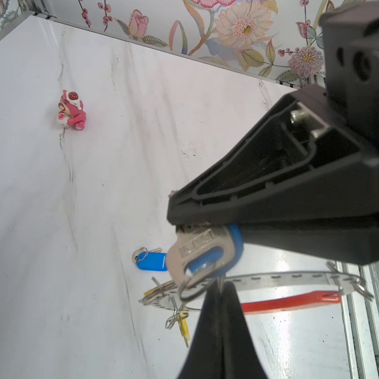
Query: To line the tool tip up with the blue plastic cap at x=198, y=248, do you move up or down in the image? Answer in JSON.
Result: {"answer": "up"}
